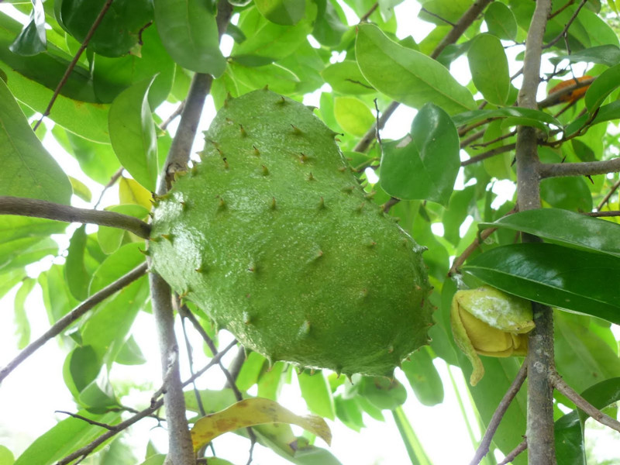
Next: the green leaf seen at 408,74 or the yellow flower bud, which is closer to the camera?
The yellow flower bud
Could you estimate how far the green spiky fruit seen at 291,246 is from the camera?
52 centimeters
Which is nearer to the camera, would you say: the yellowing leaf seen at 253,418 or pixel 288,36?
The yellowing leaf seen at 253,418
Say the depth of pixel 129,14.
61 centimeters
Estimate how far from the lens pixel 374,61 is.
61 centimeters
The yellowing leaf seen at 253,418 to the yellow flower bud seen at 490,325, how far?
18 centimeters
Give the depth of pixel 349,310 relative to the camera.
50 centimeters
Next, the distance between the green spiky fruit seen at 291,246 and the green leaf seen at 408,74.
18 centimeters
